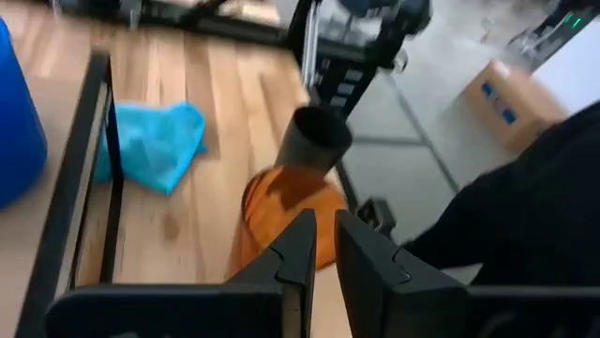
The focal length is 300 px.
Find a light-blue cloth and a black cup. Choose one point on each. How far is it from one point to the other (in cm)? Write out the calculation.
Light-blue cloth: at (161, 131), depth ≈ 40.2 cm
Black cup: at (323, 136), depth ≈ 38.7 cm
Offset in the image plane ≈ 21.5 cm
Depth offset = 40.2 - 38.7 = 1.5 cm
Distance = sqrt(offset in the image plane^2 + depth offset^2) = sqrt(21.5^2 + 1.5^2) = 21.6 cm
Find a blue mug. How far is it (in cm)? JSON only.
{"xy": [23, 145], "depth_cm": 16.2}
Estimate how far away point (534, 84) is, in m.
2.984
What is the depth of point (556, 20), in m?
3.643
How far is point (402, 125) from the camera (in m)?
2.313
